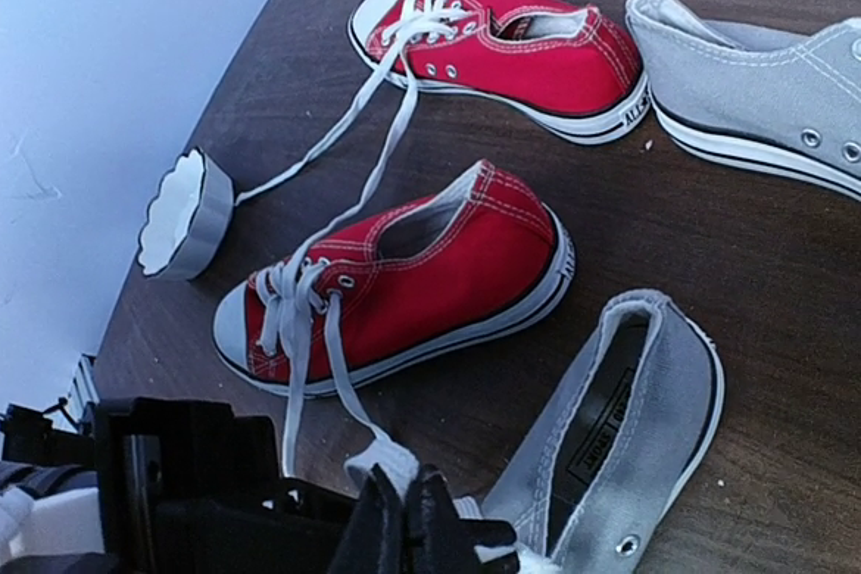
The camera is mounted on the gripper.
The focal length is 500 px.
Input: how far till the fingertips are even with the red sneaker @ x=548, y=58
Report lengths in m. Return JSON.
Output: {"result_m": 0.161}
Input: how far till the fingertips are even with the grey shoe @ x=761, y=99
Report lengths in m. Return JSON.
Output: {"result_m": 0.089}
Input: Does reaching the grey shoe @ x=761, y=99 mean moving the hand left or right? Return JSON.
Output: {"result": "right"}
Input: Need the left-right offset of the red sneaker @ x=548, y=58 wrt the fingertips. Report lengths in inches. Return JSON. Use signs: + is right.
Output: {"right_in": 2.6}
